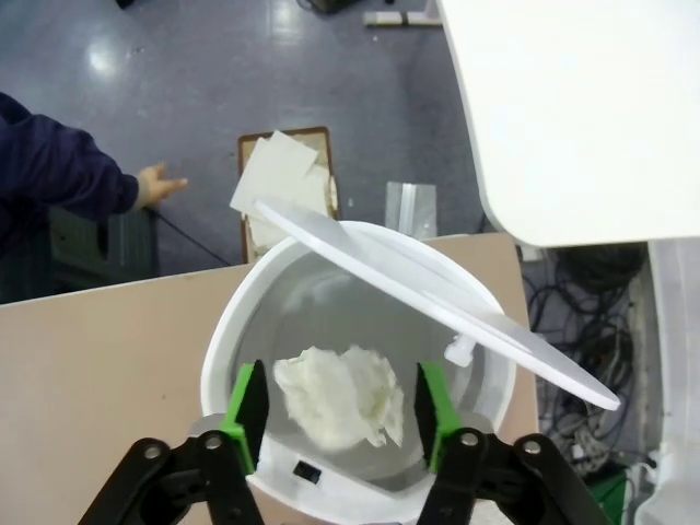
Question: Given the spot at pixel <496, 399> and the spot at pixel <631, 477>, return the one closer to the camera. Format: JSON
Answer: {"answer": "spot at pixel <496, 399>"}

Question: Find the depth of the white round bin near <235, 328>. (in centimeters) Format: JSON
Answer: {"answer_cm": 16.9}

